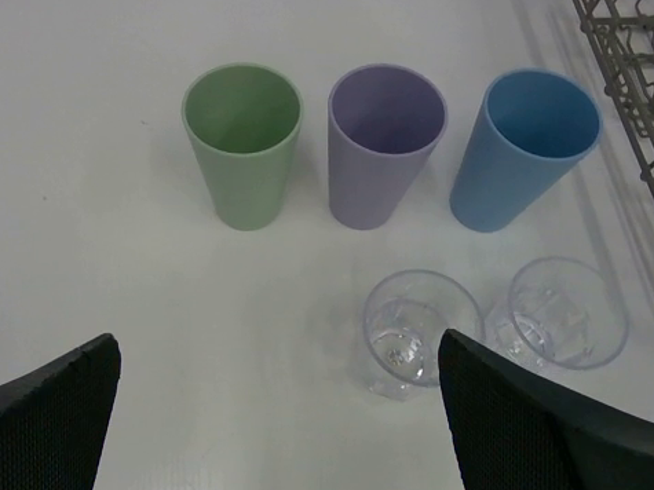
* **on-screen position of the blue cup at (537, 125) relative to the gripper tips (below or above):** above
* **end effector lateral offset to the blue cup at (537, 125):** 21.4 centimetres to the right
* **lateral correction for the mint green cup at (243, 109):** 2.8 centimetres to the left
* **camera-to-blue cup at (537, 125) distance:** 44.0 centimetres
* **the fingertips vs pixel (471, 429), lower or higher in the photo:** higher
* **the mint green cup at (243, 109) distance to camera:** 43.5 centimetres
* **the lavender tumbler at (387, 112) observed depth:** 43.9 centimetres
